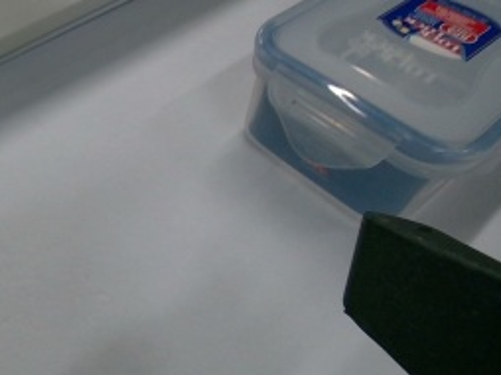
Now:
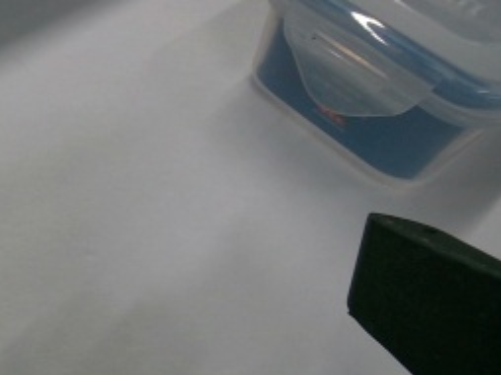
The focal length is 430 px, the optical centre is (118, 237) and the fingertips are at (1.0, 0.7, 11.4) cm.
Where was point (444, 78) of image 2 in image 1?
[403, 138]
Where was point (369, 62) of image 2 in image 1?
[340, 123]
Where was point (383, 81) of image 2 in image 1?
[353, 140]
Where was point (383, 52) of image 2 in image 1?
[351, 116]
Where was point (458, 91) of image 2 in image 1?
[417, 149]
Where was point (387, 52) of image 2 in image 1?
[354, 116]
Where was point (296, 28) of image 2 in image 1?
[278, 94]
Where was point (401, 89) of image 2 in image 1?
[369, 147]
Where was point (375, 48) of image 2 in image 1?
[344, 112]
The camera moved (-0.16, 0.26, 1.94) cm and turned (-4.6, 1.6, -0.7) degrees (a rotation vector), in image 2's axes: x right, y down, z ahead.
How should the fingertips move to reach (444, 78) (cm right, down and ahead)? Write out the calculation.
Match in image 1: (403, 138)
Lens distortion: small
Corrected for the turn = (403, 138) rotated by (4.6, -1.6, 0.7) degrees = (393, 107)
Disparity in x = 393 - 444 = -51 px
Pixels from centre = 393 - 118 = 275 px
Depth = (focal length * move right - pixels from centre * move ahead) / disparity = (430 * (-0.16) - 275 * 1.94) / (-51) = (-68.8 - 533.5) / (-51) = -602.3 / (-51) = 11.8 cm
Right of the camera = (x - centre x) * depth / focal length = (444 - 118) * 11.8 / 430 = 8.9 cm
Down from the camera = (y - centre y) * depth / focal length = (78 - 237) * 11.8 / 430 = -4.4 cm
From the fingertips = (right, down, depth) - fingertips = (8.9, -4.4, 11.8) - (1.0, 0.7, 11.4) = (7.9, -5.1, 0.4) cm
Would the fingertips close on that exact spot? no
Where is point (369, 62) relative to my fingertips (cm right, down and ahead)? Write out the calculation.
Match in image 1: (340, 123)
Lens distortion: small
Corrected for the turn = (340, 123) rotated by (4.6, -1.6, 0.7) degrees = (332, 90)
Disparity in x = 332 - 369 = -37 px
Pixels from centre = 332 - 118 = 214 px
Depth = (focal length * move right - pixels from centre * move ahead) / disparity = (430 * (-0.16) - 214 * 1.94) / (-37) = (-68.8 - 415.16) / (-37) = -483.96 / (-37) = 13.1 cm
Right of the camera = (x - centre x) * depth / focal length = (369 - 118) * 13.1 / 430 = 7.6 cm
Down from the camera = (y - centre y) * depth / focal length = (62 - 237) * 13.1 / 430 = -5.3 cm
From the fingertips = (right, down, depth) - fingertips = (7.6, -5.3, 13.1) - (1.0, 0.7, 11.4) = (6.6, -6.0, 1.7) cm
Would the fingertips close on that exact spot? no
